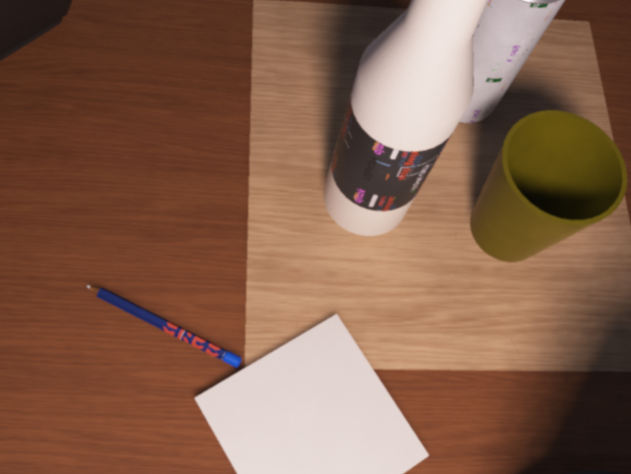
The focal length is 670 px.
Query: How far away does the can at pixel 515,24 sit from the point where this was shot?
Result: Roughly 40.2 centimetres from the viewpoint.
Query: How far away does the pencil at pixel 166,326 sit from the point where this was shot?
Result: Roughly 41.5 centimetres from the viewpoint.
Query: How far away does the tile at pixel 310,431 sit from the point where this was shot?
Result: Roughly 40.0 centimetres from the viewpoint.
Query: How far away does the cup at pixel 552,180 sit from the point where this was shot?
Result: Roughly 45.2 centimetres from the viewpoint.
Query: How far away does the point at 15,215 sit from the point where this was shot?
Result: Roughly 43.9 centimetres from the viewpoint.
